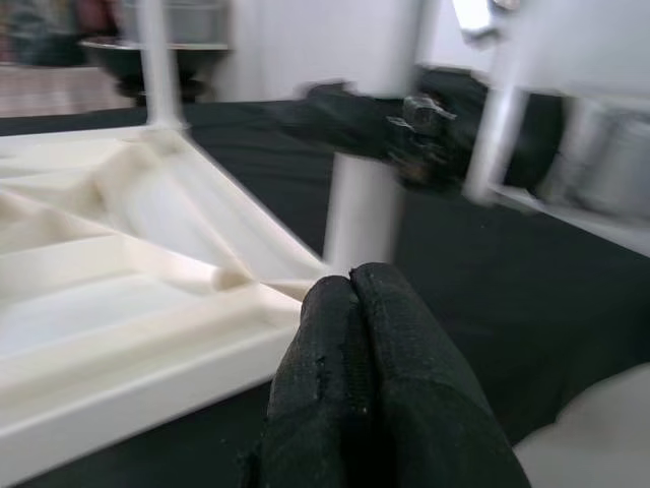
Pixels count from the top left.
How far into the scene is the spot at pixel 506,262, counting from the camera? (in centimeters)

39.8 cm

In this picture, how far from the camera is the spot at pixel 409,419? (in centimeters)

6.0 cm

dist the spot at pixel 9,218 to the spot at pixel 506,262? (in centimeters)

44.6 cm

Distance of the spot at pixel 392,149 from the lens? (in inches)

6.9 in

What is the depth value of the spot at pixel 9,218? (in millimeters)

344 mm

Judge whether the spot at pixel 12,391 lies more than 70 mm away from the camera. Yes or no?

yes

